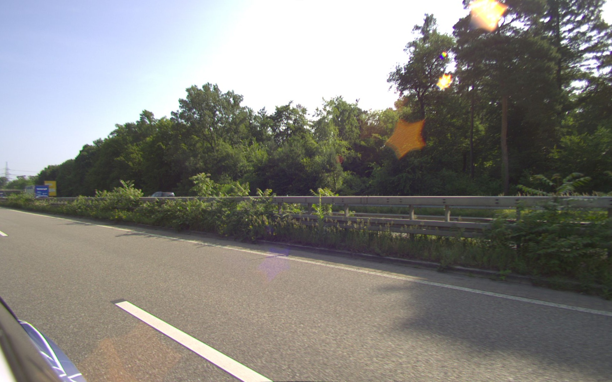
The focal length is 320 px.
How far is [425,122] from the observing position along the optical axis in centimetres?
3459

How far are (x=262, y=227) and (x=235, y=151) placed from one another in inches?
2077

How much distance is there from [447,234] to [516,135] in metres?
36.5

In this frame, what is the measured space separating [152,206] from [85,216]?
854cm

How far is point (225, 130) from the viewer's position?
58.3 metres

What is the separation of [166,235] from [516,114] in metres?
36.5

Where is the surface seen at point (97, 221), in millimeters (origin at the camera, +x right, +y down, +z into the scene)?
(-12195, 1845, 18998)

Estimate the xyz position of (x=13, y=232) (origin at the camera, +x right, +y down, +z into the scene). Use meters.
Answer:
(-12.40, 1.81, 13.72)

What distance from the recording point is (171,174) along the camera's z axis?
2382 inches

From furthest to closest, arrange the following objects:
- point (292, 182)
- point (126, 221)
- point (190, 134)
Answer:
point (190, 134) > point (292, 182) > point (126, 221)

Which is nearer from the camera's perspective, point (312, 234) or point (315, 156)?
point (312, 234)

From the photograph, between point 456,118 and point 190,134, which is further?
point 190,134

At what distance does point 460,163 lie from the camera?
32060mm

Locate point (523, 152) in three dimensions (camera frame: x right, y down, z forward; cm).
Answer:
(2349, -387, 3363)

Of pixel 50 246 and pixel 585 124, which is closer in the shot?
pixel 50 246

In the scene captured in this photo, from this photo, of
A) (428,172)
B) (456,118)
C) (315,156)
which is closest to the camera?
(428,172)

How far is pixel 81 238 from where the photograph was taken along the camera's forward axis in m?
11.3

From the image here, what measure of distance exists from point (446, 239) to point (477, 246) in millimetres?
612

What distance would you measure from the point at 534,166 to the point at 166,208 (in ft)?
111

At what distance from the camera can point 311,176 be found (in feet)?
132

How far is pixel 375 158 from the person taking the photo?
54723 millimetres

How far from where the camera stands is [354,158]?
2053 inches

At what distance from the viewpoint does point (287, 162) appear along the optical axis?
1687 inches
